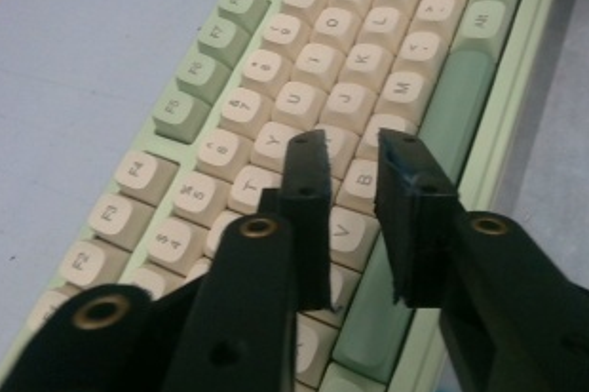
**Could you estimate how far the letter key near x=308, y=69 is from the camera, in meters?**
Estimated at 0.161 meters.

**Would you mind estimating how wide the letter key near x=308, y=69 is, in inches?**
That'd be about 0.7 inches.

